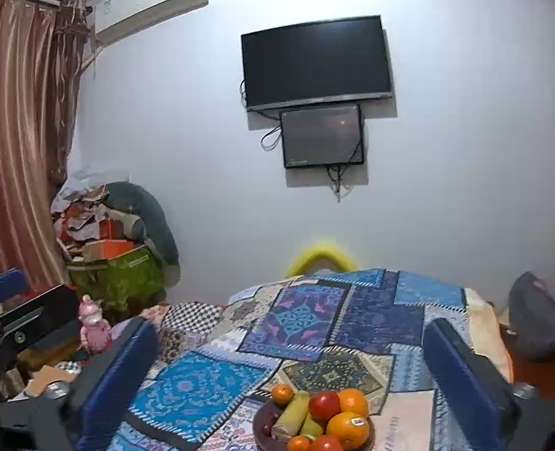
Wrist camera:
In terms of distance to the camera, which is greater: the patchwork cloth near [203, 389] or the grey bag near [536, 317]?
The grey bag.

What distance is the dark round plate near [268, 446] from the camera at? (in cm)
40 centimeters.

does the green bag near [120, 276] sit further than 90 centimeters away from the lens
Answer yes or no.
Yes.

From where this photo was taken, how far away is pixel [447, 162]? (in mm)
1427 millimeters.

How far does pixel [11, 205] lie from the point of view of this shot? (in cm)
138 centimeters.

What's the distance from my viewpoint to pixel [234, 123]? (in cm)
168 centimeters.

